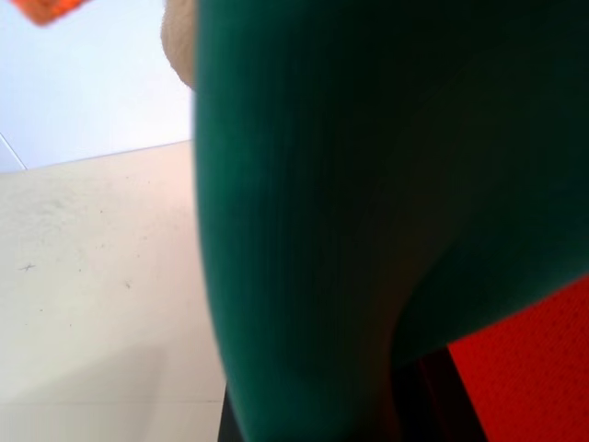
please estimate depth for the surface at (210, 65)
about 8.2 cm
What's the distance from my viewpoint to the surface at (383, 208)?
about 6.0 cm
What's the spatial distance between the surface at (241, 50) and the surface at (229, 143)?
about 1.9 cm
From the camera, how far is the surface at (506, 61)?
about 6.2 cm
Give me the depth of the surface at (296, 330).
about 5.6 cm
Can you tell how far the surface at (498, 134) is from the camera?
about 6.9 cm
